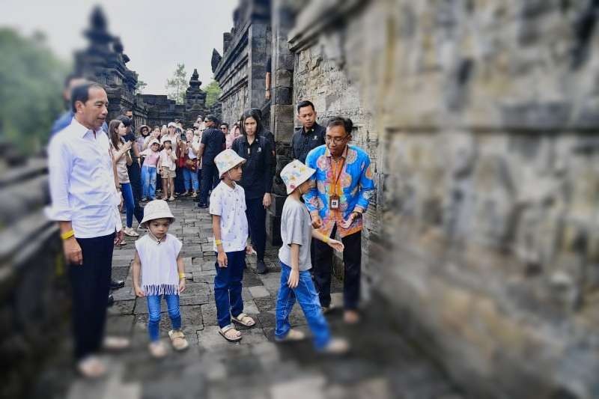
How long is the white long-sleeve shirt located at (83, 182) from one end to the other?
approx. 0.67 m
How long is the man in white shirt located at (87, 217) from one end to the other?
approx. 1.62 m
How long is the boy in grey shirt located at (300, 264) from one end to the other?
approx. 1.26 m
How long is the young girl in bucket hat located at (229, 244) from one end to the other?
approx. 1.36 m
What's the actual width across the man in white shirt located at (87, 217)?
approx. 0.39 m
